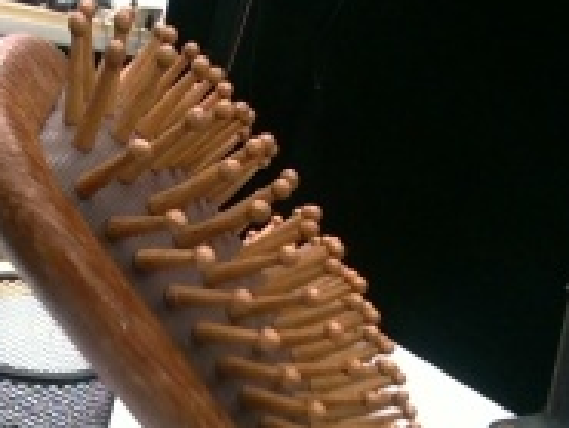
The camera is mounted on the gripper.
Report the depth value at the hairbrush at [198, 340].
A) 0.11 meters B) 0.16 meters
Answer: A
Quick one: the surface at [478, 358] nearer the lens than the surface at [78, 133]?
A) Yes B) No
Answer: B
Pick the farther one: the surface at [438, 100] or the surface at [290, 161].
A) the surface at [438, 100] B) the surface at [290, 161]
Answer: B
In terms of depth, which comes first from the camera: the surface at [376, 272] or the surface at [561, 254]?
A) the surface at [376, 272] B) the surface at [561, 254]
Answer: B
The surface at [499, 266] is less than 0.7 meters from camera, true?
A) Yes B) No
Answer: B
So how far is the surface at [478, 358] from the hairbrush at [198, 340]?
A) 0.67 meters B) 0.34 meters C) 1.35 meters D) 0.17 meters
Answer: C
